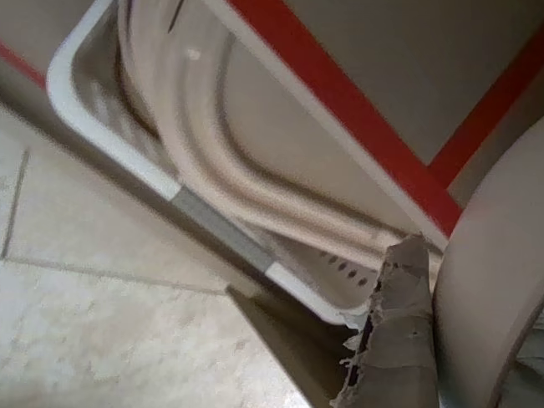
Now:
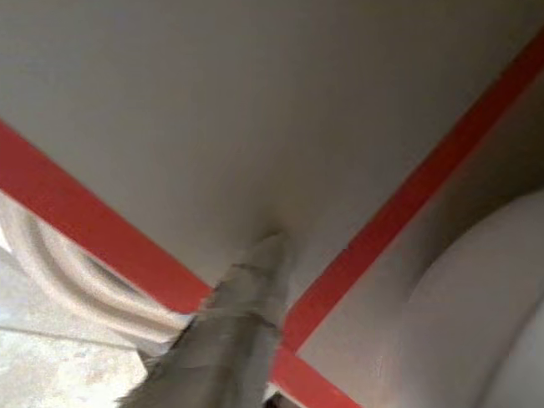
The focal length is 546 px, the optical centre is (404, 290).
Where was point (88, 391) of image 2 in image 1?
[183, 333]
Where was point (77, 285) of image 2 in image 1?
[220, 178]
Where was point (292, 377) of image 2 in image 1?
[443, 218]
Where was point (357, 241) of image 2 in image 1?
[498, 88]
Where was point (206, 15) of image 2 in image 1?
out of view
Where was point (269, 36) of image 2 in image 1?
out of view
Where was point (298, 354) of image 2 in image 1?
[448, 196]
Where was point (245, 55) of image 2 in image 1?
out of view
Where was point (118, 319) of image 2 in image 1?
[253, 212]
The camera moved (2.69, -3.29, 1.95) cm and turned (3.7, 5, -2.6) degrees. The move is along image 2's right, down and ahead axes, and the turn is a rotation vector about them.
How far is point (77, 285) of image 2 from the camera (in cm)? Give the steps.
Match in image 1: (220, 178)
Lens distortion: small
With the camera's turn undone = (220, 178) rotated by (-3.7, -5, 2.6) degrees = (172, 202)
Parallax in x = 172 - 77 = 95 px
Pixels from centre = 172 - 404 = -232 px
Depth = (focal length * move right - pixels from centre * move ahead) / parallax = (546 * 2.69 - (-232) * 1.95) / 95 = (1468.74 - (-452.4)) / 95 = 1921.14 / 95 = 20.2 cm
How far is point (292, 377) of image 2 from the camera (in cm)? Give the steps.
Match in image 1: (443, 218)
Lens distortion: small
With the camera's turn undone = (443, 218) rotated by (-3.7, -5, 2.6) degrees = (398, 255)
Parallax in y = 255 - 377 = -122 px
Pixels from centre = 255 - 290 = -35 px
Depth = (focal length * move down - pixels from centre * move ahead) / parallax = (546 * (-3.29) - (-35) * 1.95) / (-122) = (-1796.34 - (-68.25)) / (-122) = -1728.09 / (-122) = 14.2 cm
